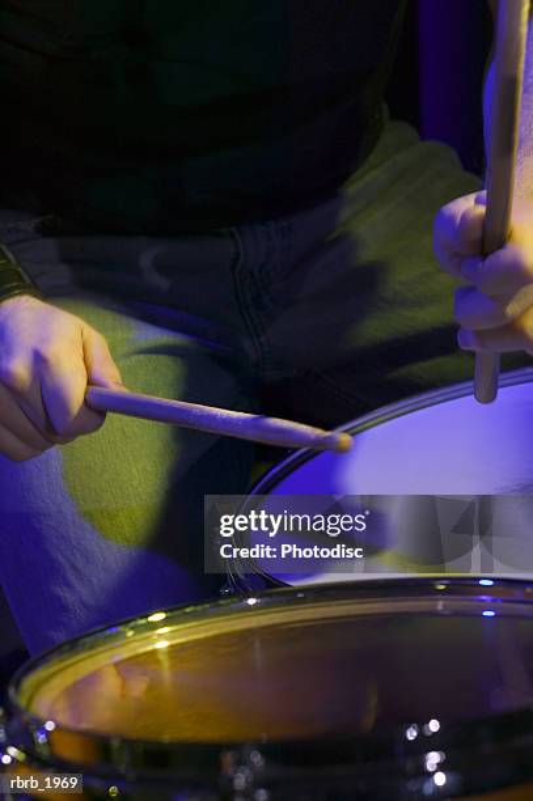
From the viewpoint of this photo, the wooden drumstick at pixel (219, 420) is 6.0 feet away.
